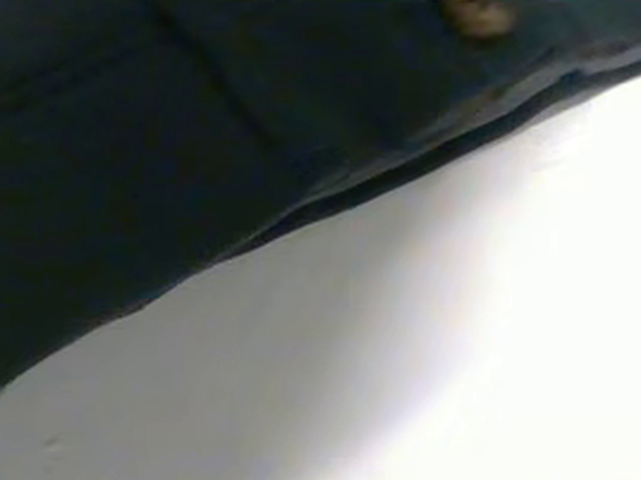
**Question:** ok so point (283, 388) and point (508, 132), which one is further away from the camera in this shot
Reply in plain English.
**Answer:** Point (508, 132) lies farther out.

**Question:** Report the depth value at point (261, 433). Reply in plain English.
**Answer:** The depth is 6.1 inches.

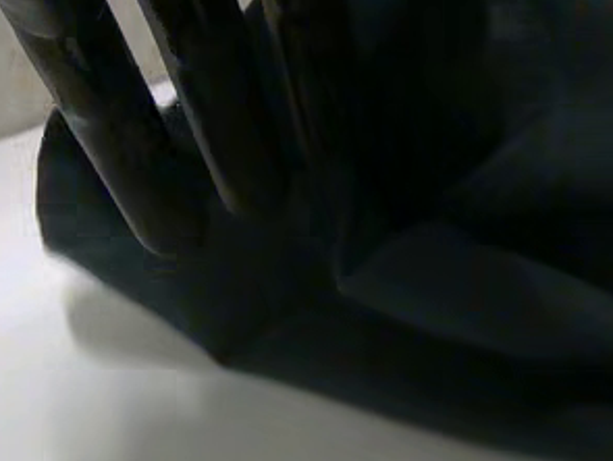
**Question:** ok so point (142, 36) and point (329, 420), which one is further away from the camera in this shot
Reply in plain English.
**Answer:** Point (142, 36) lies farther out.

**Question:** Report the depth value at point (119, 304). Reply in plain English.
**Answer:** The depth is 10.5 inches.

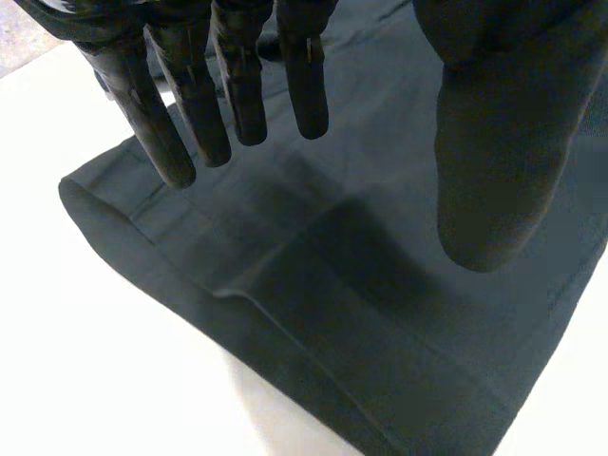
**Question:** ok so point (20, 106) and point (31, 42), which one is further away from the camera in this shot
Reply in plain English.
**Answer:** Point (31, 42) lies farther out.

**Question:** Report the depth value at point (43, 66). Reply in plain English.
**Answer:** The depth is 22.9 inches.

